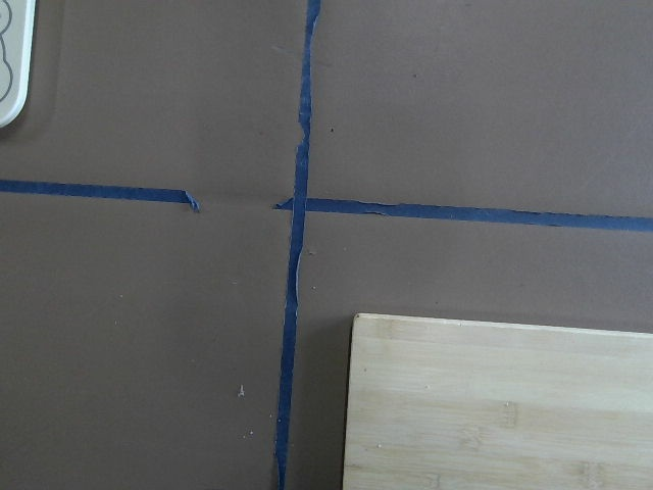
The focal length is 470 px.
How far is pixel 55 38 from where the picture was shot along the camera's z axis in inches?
14.82

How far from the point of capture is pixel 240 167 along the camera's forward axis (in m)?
0.367

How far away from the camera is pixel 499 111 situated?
35.4 centimetres

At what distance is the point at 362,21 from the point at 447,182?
13.9 centimetres

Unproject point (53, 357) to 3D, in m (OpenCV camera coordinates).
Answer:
(-0.219, 0.091, 0.376)

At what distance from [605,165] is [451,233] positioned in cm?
12.3

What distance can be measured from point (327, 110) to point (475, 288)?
0.176 meters

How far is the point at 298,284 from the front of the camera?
364mm

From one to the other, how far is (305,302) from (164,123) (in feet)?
0.587

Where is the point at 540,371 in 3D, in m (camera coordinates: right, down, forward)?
(0.152, 0.091, 0.338)

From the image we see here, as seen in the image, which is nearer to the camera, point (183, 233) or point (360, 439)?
point (360, 439)

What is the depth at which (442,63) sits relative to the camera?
1.171 feet

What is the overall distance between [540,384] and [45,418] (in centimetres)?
38.2

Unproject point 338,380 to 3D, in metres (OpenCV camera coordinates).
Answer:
(0.008, 0.105, 0.361)

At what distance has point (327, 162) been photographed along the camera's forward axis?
14.27 inches

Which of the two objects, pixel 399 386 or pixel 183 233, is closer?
pixel 399 386

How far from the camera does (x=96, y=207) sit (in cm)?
37.4

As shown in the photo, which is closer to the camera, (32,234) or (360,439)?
(360,439)

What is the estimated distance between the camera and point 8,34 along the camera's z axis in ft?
1.234

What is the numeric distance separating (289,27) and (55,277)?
270 millimetres

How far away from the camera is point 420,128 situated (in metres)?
0.358
